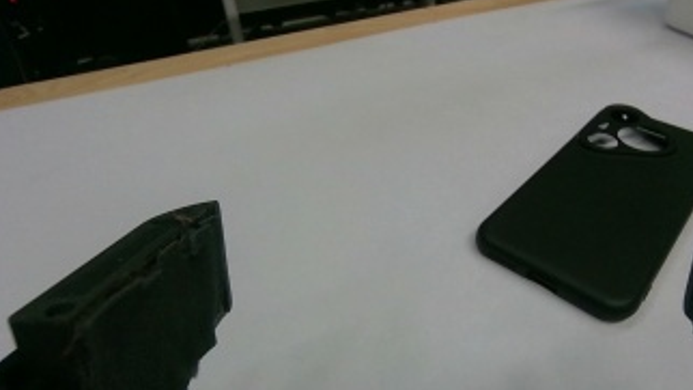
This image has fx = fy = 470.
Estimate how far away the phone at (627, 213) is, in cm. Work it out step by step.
Physical span ≈ 7.4 cm
Endpoints: (543, 166), (674, 239)
Apparent span = √((674 − 543)² + (239 − 166)²) = 150 px
Distance from the camera = focal length × physical span / apparent span = 470 × 7.4 / 150 = 23.2 cm
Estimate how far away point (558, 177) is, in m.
0.25
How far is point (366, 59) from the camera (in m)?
0.39
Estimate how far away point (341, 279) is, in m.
0.21
